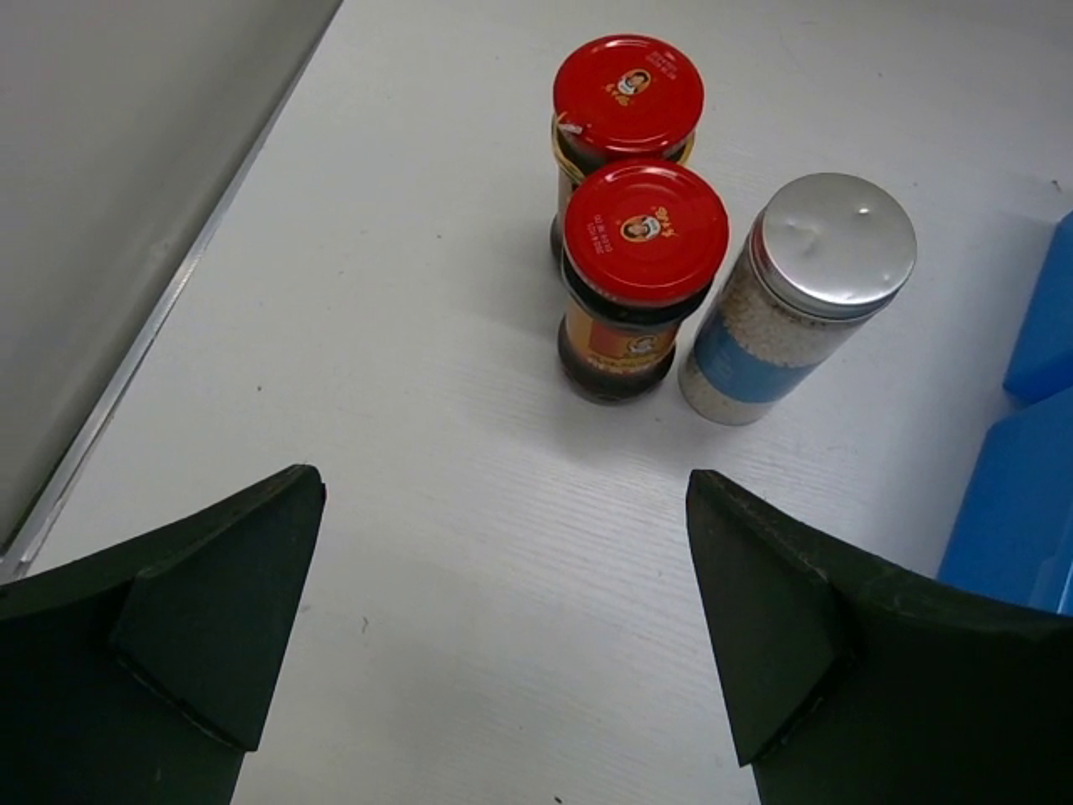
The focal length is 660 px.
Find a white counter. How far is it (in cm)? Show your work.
Pixel: (419, 555)
Edges: (121, 402), (1005, 402)
Size in the image = 1005 − 121 = 884 px
True size ≈ 51.7 cm
Distance from the camera = focal length × true size ÷ size in the image = 660 × 51.7 ÷ 884 = 38.6 cm
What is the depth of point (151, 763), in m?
0.09
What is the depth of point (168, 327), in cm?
40.3
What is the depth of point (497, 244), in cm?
41.3
